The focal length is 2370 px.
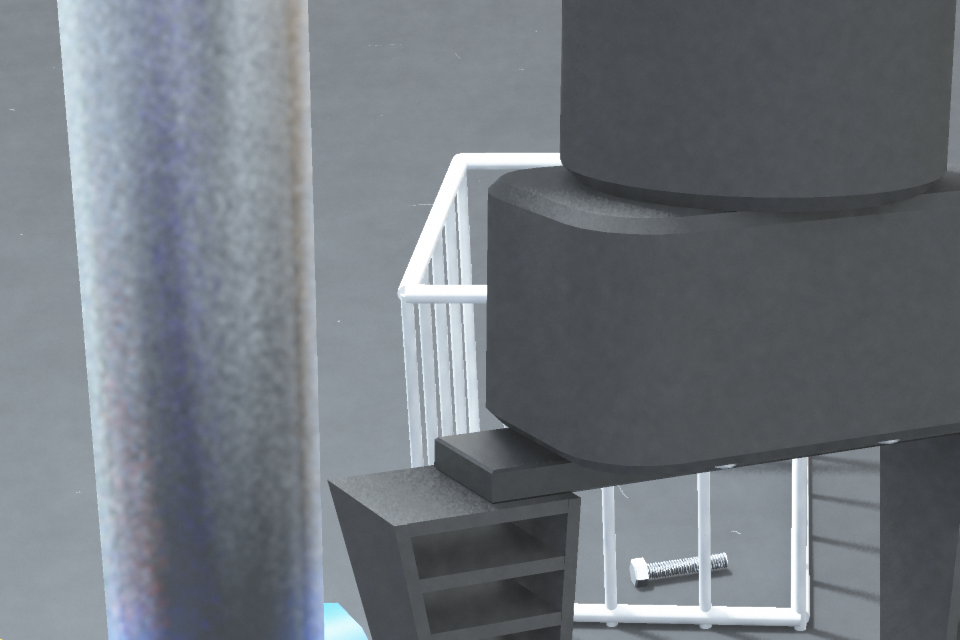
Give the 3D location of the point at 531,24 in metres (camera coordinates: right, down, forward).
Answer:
(0.047, -0.270, 2.167)

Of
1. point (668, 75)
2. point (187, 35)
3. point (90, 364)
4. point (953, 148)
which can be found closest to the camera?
point (668, 75)

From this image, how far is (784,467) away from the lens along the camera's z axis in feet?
4.28

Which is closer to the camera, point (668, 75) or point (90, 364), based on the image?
point (668, 75)

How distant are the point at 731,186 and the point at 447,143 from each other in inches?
58.16

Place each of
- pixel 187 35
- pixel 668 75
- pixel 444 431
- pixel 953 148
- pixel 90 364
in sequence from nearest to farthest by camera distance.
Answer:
pixel 668 75 < pixel 187 35 < pixel 90 364 < pixel 444 431 < pixel 953 148

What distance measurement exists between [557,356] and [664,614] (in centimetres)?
76.4

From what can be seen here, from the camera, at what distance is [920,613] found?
0.46 metres

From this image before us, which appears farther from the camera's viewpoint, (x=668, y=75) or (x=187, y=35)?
(x=187, y=35)

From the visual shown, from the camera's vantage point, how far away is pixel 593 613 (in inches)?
45.26

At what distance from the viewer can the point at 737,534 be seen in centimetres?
123.4

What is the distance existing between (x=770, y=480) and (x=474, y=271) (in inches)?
14.54

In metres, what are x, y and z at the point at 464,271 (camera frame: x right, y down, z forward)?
(-0.008, -0.026, 1.296)

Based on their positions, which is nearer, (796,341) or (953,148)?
(796,341)

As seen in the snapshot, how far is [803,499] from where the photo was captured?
111.4 centimetres

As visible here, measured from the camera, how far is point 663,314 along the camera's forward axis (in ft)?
1.27

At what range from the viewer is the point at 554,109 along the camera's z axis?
6.319 ft

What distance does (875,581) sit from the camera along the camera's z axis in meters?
1.18

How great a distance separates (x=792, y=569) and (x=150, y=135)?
0.65 m

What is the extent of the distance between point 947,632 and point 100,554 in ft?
2.79

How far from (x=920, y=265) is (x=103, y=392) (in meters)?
0.30

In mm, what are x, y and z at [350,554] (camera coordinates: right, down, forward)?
(-23, 41, 413)

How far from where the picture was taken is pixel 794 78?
382mm
